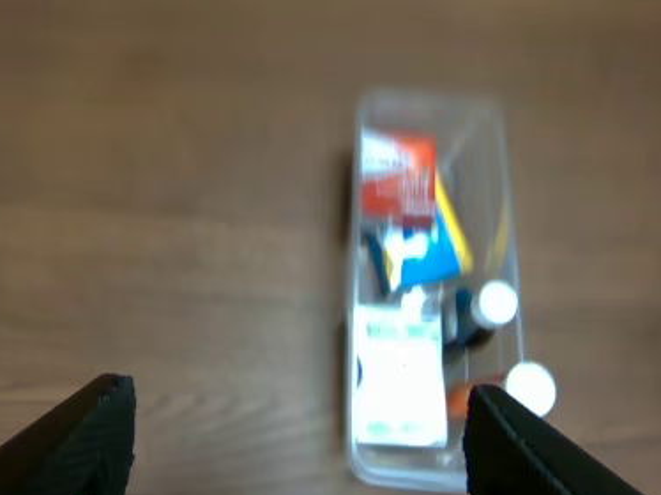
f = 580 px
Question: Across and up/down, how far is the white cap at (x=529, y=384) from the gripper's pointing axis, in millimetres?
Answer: 153 right and 200 down

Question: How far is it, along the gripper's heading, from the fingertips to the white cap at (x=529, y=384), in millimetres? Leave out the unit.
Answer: 215

